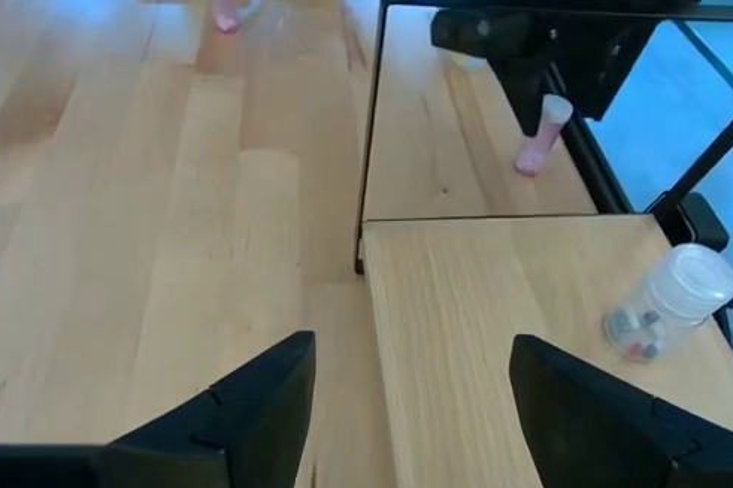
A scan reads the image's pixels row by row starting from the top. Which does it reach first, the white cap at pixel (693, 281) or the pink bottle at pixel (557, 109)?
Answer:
the pink bottle
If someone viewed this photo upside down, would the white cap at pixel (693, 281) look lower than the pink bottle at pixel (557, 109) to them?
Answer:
no
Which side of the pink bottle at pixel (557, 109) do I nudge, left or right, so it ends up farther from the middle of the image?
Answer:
left
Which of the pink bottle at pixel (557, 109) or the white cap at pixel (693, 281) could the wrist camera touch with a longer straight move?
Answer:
the pink bottle
